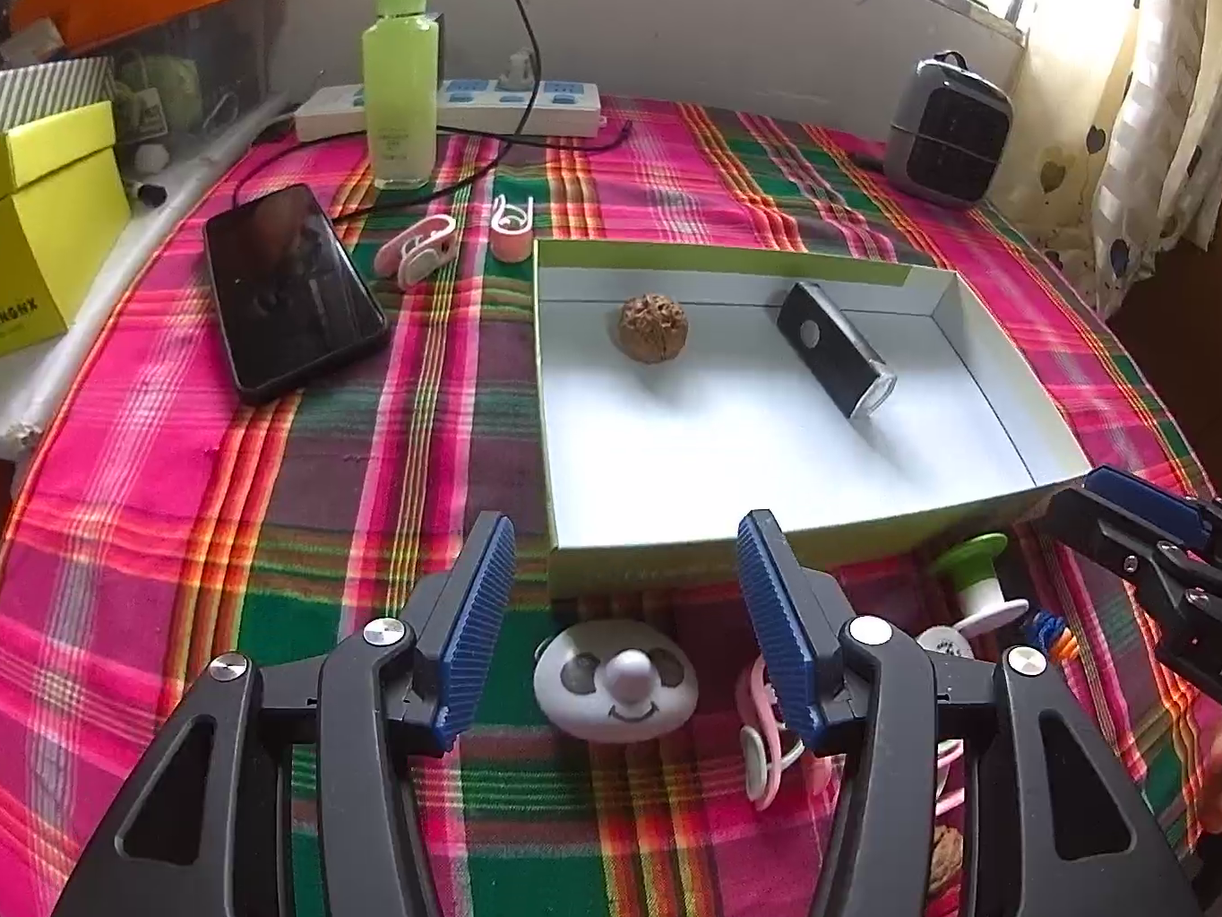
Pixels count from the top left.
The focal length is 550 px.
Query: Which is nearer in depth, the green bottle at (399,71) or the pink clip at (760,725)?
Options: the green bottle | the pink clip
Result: the pink clip
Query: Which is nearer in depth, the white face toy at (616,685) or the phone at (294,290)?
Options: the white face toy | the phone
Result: the white face toy
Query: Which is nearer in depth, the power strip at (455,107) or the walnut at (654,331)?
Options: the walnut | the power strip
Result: the walnut
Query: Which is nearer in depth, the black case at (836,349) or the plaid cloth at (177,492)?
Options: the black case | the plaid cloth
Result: the plaid cloth
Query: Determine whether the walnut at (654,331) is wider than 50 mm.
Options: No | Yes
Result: No
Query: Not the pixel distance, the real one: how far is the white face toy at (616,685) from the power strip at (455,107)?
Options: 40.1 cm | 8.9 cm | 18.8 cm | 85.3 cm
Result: 40.1 cm
